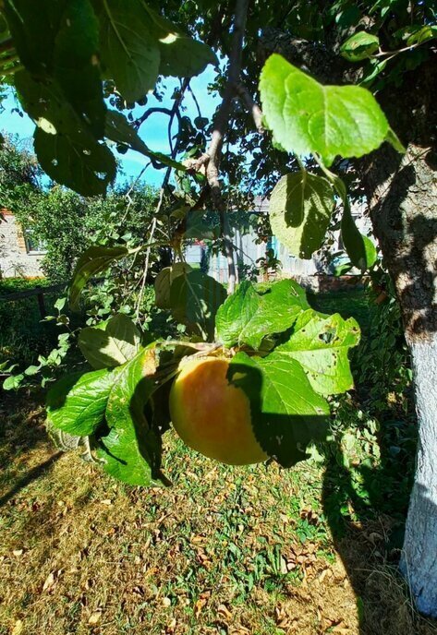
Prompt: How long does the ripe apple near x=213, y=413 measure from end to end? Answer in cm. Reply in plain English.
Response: The longest visible dimension of the ripe apple near x=213, y=413 is 7.2 cm.

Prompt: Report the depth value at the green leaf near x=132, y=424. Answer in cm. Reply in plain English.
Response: Measured from the camera, the green leaf near x=132, y=424 is 24.3 cm away.

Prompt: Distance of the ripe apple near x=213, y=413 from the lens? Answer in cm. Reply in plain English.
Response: The z-distance from the camera to the ripe apple near x=213, y=413 is 25.9 cm.

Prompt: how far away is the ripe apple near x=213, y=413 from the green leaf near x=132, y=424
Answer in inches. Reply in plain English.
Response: The distance from the green leaf near x=132, y=424 to the ripe apple near x=213, y=413 is 1.9 in.

